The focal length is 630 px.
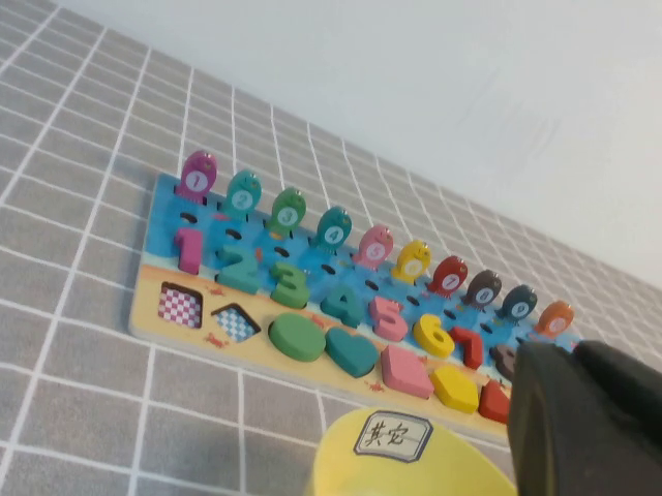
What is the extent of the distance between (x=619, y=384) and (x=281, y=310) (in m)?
0.317

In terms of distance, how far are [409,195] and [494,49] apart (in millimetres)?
219

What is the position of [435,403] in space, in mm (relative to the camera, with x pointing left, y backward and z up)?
(-67, -407, -97)

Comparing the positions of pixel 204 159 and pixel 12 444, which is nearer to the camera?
pixel 12 444

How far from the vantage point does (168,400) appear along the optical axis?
300mm

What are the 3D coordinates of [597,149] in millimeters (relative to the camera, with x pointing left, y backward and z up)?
(-373, -894, 148)

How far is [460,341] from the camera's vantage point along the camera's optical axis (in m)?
0.492

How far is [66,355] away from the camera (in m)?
0.291

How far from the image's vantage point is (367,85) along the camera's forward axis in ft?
2.603

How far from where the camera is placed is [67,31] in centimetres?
64.9

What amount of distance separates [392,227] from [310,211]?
11.0cm

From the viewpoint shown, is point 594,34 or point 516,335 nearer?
point 516,335

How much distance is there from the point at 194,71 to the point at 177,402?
54.3 cm

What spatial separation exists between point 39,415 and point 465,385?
270mm

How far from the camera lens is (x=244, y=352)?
350mm

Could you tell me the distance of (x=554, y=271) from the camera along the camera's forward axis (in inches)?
31.92

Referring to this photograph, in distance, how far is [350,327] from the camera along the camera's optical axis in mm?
427

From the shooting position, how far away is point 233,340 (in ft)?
1.161

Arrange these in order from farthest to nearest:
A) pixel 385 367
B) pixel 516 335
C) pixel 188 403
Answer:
pixel 516 335
pixel 385 367
pixel 188 403

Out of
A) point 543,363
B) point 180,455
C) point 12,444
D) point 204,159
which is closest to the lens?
point 543,363

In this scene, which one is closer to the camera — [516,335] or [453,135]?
[516,335]

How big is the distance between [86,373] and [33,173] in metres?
0.170

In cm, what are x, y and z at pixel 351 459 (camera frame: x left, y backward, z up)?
(-0.9, -29.5, -9.6)
